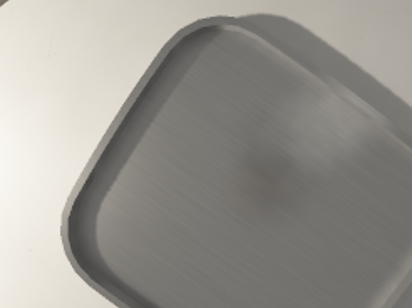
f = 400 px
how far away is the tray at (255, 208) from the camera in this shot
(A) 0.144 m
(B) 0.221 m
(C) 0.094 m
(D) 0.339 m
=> D
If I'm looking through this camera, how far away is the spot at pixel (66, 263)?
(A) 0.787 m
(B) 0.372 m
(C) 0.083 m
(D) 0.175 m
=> B
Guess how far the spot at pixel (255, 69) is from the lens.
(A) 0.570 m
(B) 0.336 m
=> B
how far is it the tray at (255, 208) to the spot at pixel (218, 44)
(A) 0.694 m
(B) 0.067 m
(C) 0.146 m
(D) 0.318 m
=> C
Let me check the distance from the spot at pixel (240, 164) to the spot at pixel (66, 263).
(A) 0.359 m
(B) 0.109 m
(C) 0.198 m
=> C
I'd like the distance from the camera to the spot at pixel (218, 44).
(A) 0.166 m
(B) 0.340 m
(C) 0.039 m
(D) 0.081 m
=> B
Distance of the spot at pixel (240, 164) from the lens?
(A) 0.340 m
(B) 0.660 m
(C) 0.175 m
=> A
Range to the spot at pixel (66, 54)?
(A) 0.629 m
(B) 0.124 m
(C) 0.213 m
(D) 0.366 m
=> D
